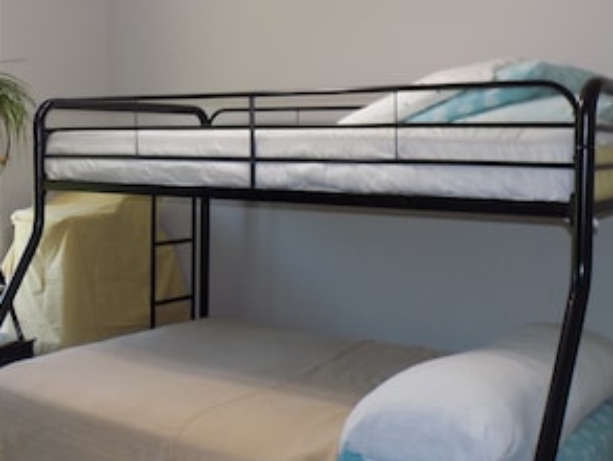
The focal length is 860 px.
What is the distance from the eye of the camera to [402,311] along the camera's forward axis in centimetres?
342

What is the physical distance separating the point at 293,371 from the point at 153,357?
0.48 meters

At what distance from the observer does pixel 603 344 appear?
2602mm

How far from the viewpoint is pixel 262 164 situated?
7.78 feet

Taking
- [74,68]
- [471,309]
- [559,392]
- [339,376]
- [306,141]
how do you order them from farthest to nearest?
[74,68]
[471,309]
[339,376]
[306,141]
[559,392]

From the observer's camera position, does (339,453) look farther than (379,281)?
No

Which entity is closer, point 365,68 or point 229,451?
point 229,451

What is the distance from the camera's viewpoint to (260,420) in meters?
2.29

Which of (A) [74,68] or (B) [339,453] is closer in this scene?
(B) [339,453]

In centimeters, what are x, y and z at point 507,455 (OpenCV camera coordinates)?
(40, 46, 185)

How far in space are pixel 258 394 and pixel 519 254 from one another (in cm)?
120

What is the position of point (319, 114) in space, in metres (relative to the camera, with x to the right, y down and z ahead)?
(0.05, -0.48, 3.57)

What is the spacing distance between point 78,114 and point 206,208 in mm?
863

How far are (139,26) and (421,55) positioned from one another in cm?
146

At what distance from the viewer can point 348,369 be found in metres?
2.83

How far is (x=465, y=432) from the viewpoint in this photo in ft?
6.10

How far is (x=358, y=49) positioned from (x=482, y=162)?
4.96 ft

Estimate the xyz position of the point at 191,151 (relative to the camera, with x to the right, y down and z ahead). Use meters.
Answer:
(-0.34, -0.23, 2.52)

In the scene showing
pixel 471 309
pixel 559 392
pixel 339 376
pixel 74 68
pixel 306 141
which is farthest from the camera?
pixel 74 68

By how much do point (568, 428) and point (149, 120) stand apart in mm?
2501

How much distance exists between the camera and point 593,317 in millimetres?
3130

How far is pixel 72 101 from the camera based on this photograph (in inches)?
109

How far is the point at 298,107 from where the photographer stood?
11.8 ft
